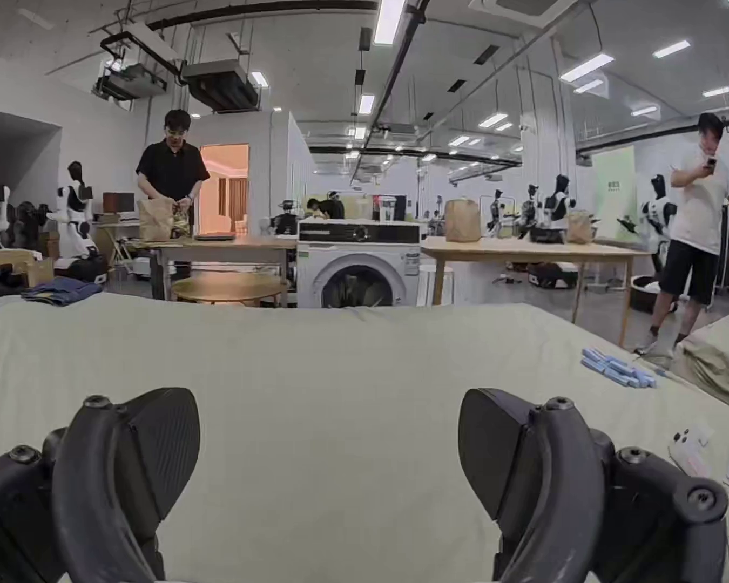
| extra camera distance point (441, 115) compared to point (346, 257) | 6.46 m. |
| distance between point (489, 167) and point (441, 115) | 2.13 m. |
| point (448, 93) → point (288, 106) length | 4.76 m. |
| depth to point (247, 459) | 0.34 m. |
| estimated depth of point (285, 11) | 4.15 m. |
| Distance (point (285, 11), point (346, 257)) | 6.10 m. |
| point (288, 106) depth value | 7.23 m. |
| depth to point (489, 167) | 7.52 m. |
